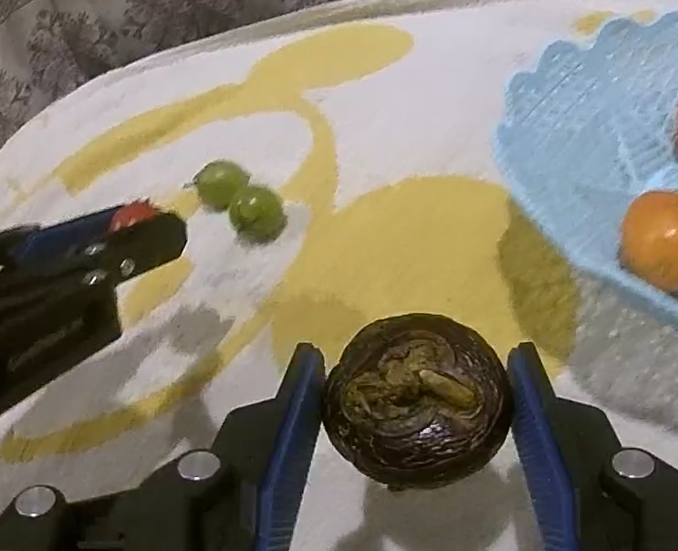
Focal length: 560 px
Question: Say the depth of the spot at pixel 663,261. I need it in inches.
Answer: About 7 inches from the camera.

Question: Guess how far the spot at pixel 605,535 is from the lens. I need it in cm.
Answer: That's 7 centimetres.

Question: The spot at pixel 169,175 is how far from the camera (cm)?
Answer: It's about 38 centimetres away.

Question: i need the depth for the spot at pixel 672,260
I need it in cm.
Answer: The camera is 16 centimetres from the spot at pixel 672,260.

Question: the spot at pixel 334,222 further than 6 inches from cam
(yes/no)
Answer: Yes

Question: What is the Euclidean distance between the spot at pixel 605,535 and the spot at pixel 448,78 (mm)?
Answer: About 337 millimetres.

